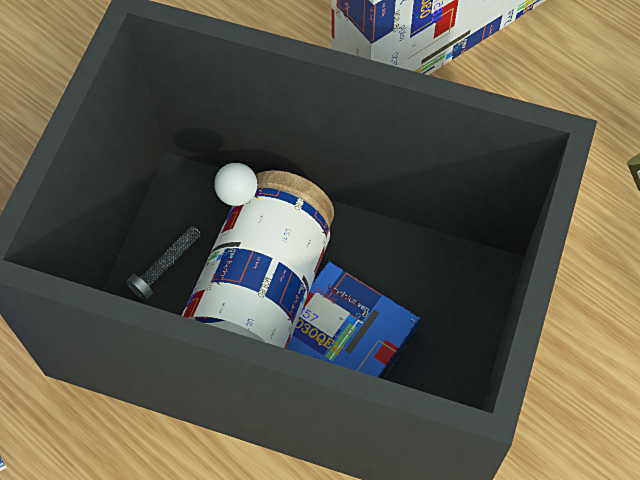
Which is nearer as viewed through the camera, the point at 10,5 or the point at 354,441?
the point at 354,441

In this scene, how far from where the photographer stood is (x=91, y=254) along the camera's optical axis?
2.380ft

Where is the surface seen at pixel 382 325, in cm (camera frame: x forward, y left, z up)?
(72.6, -4.1, -5.7)

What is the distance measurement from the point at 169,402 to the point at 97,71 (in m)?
0.21

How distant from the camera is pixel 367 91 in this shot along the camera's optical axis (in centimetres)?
65.5

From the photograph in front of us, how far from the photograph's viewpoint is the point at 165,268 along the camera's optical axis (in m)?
0.76

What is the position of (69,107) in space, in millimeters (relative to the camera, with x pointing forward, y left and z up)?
(636, 146, 77)

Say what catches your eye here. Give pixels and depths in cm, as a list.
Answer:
- ball (235, 184): 69.5 cm
- jar (265, 260): 68.3 cm

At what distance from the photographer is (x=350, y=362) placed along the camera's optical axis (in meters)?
0.71

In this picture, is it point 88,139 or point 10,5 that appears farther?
point 10,5

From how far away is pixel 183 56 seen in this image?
0.69 m

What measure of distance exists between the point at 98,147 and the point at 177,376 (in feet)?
0.51

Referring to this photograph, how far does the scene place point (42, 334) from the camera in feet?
2.14

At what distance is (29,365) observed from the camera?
0.75 metres

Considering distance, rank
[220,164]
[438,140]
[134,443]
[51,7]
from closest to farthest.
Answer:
1. [438,140]
2. [134,443]
3. [220,164]
4. [51,7]

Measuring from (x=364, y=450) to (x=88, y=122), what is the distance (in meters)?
0.26

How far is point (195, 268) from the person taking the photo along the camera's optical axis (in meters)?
0.77
